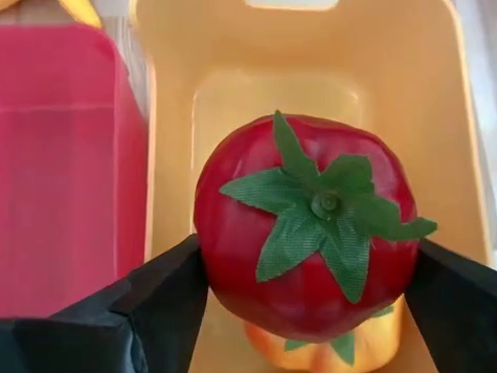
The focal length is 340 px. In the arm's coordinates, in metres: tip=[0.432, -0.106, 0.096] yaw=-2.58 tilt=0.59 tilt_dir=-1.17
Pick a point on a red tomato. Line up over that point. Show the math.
Red tomato: at (296, 304)
Going straight down, the gripper lands at: (304, 251)
Error right in the image: about -0.008 m
Error up in the image: about -0.014 m
Image right, in the arm's axes = (cos(yaw), sin(yaw)) = (cos(-2.58), sin(-2.58)) = (-0.846, -0.533)
Image up, in the arm's axes = (-sin(yaw), cos(yaw)) = (0.533, -0.846)
Move = error right * image right + error up * image up = -0.008 * (-0.846, -0.533) + (-0.014) * (0.533, -0.846) = (-0.001, 0.016) m
Target = tip + move = (0.432, -0.106) + (-0.001, 0.016) = (0.431, -0.090) m
Length of the move = sqrt((-0.001)^2 + 0.016^2) = 0.016 m
Lined up already (within 0.02 m)? 0.016 < 0.02, so yes
